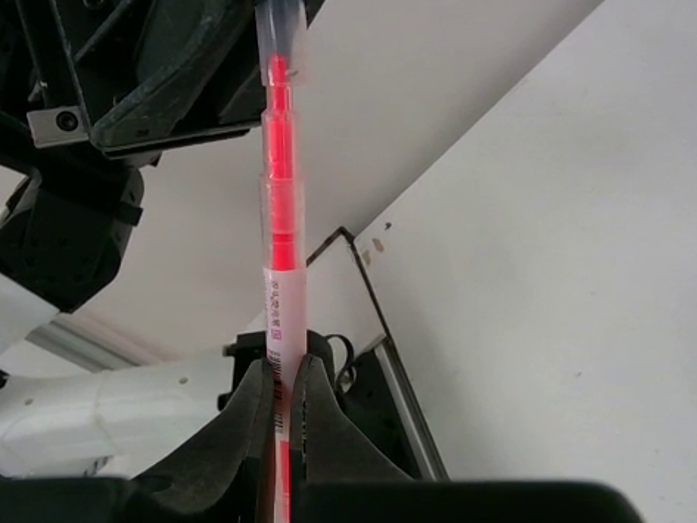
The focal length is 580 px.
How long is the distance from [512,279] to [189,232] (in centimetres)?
37.2

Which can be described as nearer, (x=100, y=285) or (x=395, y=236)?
(x=100, y=285)

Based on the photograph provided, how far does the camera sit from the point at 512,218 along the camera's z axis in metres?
0.516

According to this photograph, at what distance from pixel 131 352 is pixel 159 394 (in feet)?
1.286

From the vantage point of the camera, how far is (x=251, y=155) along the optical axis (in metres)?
0.634

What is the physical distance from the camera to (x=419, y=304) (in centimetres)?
54.1

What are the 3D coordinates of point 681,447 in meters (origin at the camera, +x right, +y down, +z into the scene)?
(0.180, 0.101, 0.318)

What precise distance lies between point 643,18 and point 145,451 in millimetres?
553

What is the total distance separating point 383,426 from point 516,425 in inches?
4.19

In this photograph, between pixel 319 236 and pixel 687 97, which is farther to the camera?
pixel 319 236

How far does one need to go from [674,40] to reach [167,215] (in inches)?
20.10

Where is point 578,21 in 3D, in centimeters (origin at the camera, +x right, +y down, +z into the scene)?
(23.7, -24.8, 63.0)

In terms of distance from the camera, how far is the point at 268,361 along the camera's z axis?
136 millimetres

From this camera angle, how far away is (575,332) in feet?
1.334

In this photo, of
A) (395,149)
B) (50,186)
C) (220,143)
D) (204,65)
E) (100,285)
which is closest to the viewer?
(204,65)

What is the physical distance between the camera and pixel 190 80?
13.3 centimetres

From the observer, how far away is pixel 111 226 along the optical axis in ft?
0.937

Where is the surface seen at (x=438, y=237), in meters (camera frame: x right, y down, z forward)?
(0.087, -0.022, 0.576)

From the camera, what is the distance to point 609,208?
0.447 meters

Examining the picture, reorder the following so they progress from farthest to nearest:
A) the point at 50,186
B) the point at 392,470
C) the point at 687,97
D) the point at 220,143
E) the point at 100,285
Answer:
the point at 220,143
the point at 687,97
the point at 100,285
the point at 50,186
the point at 392,470

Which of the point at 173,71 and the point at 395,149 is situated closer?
the point at 173,71

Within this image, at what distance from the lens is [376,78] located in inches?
24.46

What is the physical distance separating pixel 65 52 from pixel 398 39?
1.571ft
